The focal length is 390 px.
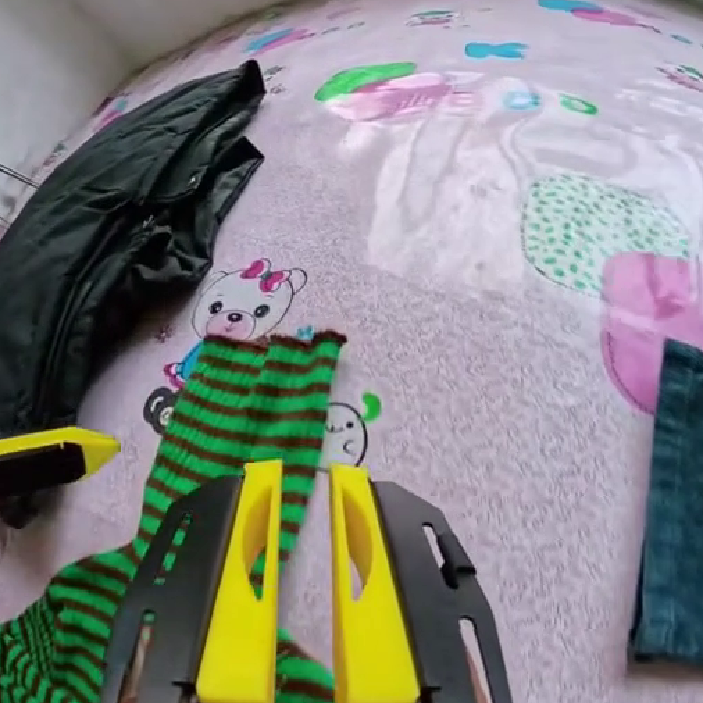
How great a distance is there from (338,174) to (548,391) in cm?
26.5

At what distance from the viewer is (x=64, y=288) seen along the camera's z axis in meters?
0.280

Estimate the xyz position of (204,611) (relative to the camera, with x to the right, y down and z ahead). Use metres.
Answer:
(-0.027, 0.047, 0.058)

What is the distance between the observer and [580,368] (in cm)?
19.7

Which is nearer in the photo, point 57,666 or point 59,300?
point 57,666

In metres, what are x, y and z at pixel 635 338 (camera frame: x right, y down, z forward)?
(0.162, -0.018, 0.197)

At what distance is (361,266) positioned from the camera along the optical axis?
0.281 meters

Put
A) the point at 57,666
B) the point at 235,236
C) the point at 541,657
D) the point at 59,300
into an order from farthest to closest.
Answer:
the point at 235,236 > the point at 59,300 > the point at 57,666 > the point at 541,657

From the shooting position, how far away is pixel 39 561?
237 mm

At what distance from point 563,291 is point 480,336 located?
6.3 centimetres

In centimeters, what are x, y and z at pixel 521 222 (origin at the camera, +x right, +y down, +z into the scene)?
(11.8, -9.4, 26.2)

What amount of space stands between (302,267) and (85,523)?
266 mm

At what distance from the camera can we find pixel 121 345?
0.330 metres

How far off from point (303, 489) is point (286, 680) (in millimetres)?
101

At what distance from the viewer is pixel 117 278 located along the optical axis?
0.970 feet

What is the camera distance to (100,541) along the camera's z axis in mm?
228

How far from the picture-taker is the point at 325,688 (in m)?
0.134

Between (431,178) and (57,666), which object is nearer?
(57,666)

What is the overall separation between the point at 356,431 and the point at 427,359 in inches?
2.30

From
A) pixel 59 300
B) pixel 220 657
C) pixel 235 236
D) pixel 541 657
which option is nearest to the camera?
pixel 220 657

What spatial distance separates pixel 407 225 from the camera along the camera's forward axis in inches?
11.41

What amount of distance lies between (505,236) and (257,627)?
26.9 cm

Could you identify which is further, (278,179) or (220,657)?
(278,179)
